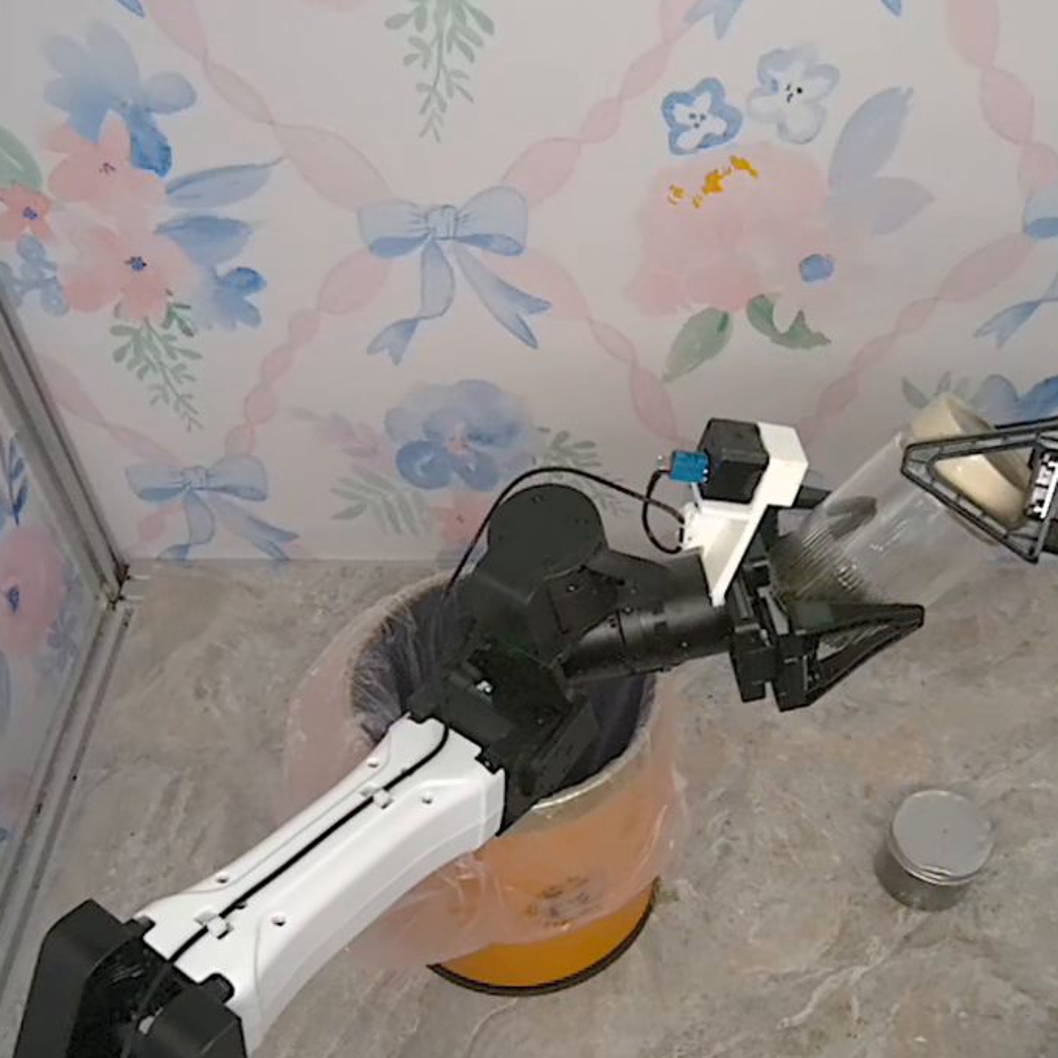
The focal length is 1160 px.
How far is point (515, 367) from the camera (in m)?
1.08
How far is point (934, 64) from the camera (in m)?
0.88
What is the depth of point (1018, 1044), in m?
0.91
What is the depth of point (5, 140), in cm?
92.1
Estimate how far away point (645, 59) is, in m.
0.88
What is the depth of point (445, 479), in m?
1.18
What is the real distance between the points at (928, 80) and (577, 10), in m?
0.27
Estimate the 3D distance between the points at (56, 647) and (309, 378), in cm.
38.6
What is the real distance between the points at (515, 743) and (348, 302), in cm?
60.9
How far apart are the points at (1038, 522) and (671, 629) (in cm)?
18.9
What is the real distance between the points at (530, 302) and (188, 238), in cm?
29.3
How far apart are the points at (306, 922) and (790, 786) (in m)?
0.65
